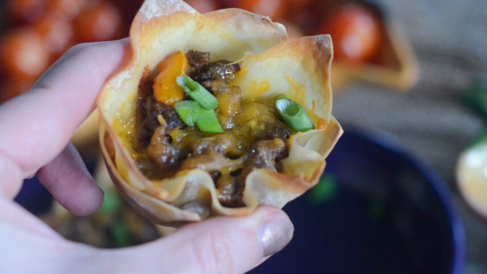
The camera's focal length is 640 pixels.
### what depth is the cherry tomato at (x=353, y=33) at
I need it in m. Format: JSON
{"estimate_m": 0.296}

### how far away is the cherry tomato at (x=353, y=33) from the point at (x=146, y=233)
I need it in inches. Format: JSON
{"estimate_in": 5.1}

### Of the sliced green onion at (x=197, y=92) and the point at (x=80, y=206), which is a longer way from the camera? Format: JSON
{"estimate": "point at (x=80, y=206)"}

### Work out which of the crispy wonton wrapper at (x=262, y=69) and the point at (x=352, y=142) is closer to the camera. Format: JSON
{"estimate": "crispy wonton wrapper at (x=262, y=69)"}

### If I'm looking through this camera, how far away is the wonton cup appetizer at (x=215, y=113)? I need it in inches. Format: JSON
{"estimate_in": 6.6}

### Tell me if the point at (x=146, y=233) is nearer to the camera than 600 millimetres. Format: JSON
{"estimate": true}

